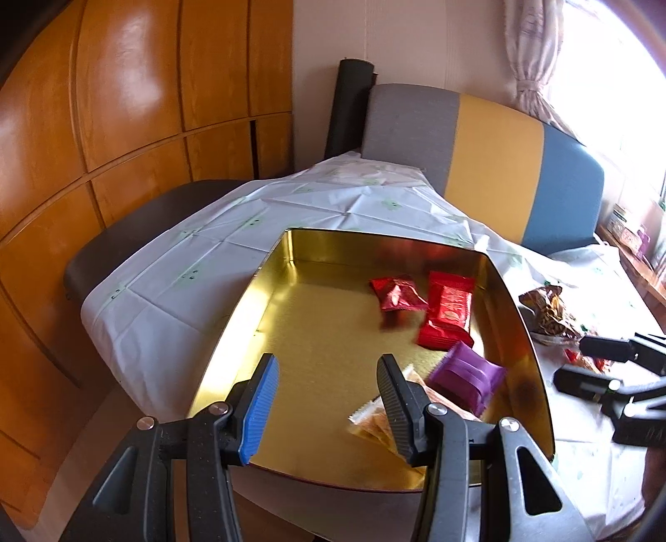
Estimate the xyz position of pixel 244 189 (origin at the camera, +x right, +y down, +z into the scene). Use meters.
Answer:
(-0.208, -0.257, 0.590)

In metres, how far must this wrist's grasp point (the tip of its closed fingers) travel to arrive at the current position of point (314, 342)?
0.126

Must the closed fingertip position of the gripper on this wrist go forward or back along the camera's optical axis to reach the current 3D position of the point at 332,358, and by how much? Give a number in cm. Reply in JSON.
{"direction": "forward", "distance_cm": 11.0}

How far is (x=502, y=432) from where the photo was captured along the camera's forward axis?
0.058 metres

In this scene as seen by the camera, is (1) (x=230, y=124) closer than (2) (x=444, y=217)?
No

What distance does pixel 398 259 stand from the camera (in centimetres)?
33.0

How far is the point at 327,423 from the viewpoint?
191mm

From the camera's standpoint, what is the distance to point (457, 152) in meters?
0.792

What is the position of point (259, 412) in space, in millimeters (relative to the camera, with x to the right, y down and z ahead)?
(-25, 45, 86)

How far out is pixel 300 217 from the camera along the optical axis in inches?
18.15

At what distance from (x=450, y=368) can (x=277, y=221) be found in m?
0.377

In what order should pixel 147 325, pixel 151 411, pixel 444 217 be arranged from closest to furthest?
pixel 151 411, pixel 147 325, pixel 444 217

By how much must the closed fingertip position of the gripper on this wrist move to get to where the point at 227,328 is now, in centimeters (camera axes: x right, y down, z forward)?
(-8.3, -0.3, 7.1)

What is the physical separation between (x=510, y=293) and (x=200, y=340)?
348mm

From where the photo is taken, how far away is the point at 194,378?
0.220 metres

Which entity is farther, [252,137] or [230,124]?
[252,137]

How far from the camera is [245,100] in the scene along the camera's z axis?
0.858m

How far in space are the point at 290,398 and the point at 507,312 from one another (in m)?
0.245

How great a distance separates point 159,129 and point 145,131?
5.8cm

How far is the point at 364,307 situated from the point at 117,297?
1.205 feet

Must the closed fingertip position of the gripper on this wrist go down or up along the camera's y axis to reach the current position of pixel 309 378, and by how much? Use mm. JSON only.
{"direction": "down", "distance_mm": 45}

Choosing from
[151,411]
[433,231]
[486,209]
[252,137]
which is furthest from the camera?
[252,137]

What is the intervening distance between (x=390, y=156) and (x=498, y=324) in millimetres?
887

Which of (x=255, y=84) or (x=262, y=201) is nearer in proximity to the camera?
(x=262, y=201)

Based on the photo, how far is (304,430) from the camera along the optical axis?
0.612 ft

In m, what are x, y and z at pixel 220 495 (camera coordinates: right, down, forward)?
(-0.025, 0.048, 0.042)

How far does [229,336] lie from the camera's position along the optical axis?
0.677 ft
